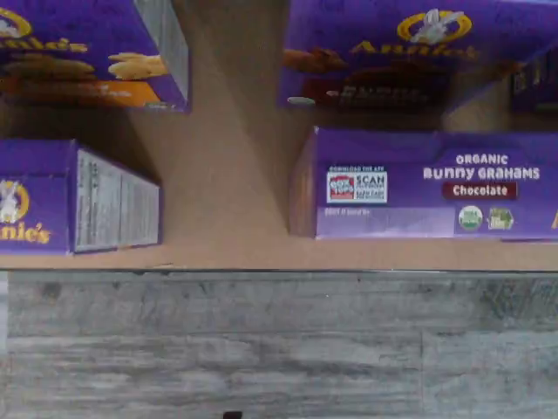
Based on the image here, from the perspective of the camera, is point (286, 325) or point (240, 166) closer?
point (240, 166)

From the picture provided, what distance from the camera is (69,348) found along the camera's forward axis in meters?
0.472

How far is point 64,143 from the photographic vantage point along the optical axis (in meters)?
0.213

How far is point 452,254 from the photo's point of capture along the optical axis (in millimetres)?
424

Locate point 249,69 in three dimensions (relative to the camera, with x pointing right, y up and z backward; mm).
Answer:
(-29, 118, -418)

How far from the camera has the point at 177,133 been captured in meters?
0.413

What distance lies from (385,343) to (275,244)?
0.156m

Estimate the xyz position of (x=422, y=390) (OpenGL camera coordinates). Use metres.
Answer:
(0.125, -0.158, -0.488)

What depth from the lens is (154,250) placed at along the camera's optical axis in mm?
410

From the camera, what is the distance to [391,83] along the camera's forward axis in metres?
0.334

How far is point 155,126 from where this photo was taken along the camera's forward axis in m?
0.412

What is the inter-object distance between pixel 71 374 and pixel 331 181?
1.198ft

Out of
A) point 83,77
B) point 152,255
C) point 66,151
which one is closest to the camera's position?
point 66,151

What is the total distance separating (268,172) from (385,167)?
8.25 inches

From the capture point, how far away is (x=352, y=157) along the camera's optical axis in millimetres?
215

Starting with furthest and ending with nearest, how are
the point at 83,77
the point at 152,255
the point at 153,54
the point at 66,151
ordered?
the point at 152,255
the point at 83,77
the point at 153,54
the point at 66,151

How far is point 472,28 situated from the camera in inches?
9.86

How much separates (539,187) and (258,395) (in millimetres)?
340

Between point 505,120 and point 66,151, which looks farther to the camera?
point 505,120

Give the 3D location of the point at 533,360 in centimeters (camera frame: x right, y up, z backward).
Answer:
(23.0, -13.1, -49.5)

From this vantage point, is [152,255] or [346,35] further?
[152,255]

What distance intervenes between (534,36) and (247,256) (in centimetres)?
24.8

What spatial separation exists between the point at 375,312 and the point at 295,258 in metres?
0.118
